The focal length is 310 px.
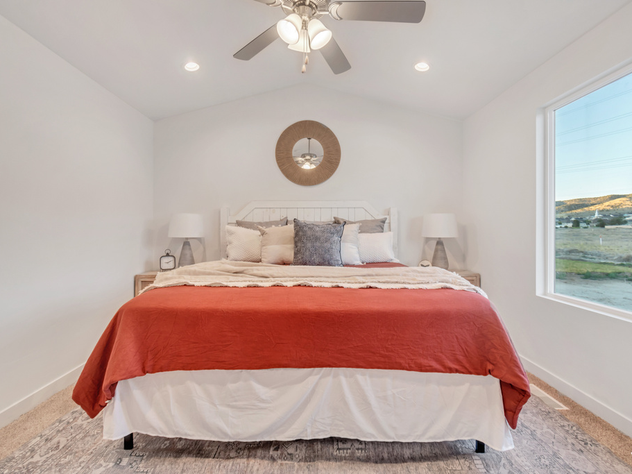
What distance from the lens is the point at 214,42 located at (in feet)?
7.99

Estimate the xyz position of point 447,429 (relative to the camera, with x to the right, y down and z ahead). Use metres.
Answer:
(0.62, 0.91, 1.48)

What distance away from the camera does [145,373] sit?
1422 mm

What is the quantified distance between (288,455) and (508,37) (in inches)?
116

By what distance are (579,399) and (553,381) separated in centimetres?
22

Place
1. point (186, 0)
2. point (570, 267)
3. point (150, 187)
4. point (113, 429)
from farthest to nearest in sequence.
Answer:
1. point (150, 187)
2. point (570, 267)
3. point (186, 0)
4. point (113, 429)

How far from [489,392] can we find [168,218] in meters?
3.36

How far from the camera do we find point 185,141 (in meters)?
3.52

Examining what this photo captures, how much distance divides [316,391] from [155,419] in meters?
0.78

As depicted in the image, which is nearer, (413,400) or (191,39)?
(413,400)

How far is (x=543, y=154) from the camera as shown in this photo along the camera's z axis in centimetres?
251

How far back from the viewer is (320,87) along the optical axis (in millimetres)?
3582

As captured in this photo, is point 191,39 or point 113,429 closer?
point 113,429

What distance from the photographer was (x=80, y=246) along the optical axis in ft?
7.80

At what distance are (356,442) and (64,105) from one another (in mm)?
2964

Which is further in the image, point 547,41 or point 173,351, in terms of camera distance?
point 547,41

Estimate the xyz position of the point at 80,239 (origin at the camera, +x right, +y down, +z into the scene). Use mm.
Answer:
(-1855, 22, 2376)

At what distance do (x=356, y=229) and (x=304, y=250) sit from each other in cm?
64

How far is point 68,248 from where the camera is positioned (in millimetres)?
2261

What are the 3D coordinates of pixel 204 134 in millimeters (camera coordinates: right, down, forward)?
(-1290, -1182, 3528)

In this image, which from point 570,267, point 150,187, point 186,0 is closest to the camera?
point 186,0

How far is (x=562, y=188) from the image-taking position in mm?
2384

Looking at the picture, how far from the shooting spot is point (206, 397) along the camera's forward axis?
1.47 metres
